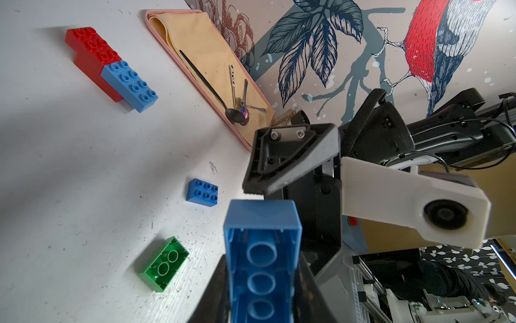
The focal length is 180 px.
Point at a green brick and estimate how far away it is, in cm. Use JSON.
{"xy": [158, 271], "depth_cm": 21.0}
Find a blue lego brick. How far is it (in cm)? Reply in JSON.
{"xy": [203, 192], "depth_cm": 30.1}
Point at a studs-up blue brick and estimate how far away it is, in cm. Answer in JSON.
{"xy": [119, 75], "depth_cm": 24.8}
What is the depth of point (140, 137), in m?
0.277
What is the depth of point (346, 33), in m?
0.534
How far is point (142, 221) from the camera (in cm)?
23.7
